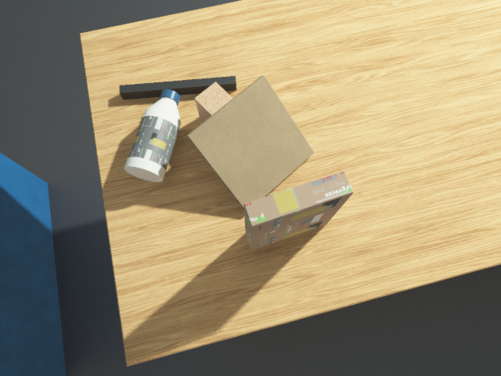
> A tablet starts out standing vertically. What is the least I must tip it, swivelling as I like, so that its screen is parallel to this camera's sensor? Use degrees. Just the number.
72
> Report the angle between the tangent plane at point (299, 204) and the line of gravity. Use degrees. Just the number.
90
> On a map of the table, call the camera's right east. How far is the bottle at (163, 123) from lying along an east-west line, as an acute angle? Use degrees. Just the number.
77
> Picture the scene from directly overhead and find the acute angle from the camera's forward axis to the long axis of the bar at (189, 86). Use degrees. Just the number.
85
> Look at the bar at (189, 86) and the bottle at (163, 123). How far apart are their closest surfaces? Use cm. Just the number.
1.2
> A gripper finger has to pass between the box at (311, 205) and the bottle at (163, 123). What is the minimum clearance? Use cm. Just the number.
14.6
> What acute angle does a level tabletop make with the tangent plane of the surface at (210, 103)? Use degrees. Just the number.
0
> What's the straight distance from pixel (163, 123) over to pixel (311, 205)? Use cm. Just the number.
27.4
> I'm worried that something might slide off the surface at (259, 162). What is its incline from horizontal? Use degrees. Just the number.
33
